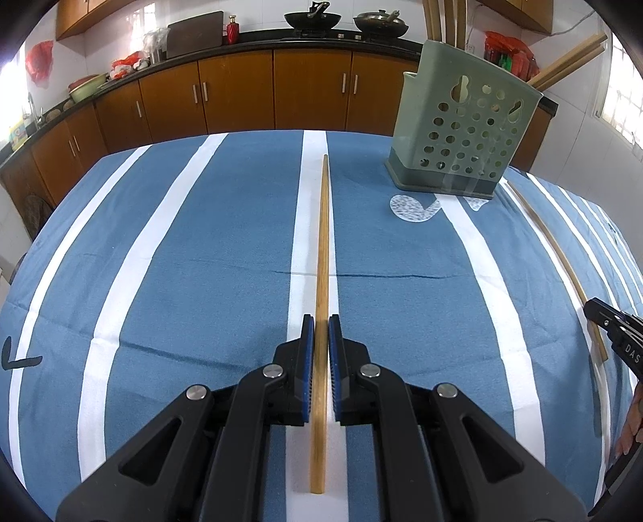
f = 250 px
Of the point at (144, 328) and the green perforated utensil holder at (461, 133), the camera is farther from the green perforated utensil holder at (461, 133).
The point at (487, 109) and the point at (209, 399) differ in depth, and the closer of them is the point at (209, 399).
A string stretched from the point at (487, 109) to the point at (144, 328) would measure 0.30 metres.
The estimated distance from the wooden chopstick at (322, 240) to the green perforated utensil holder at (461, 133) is 0.15 metres.
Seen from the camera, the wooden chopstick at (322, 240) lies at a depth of 0.16 metres.
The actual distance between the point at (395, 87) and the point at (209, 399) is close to 1.37 metres.
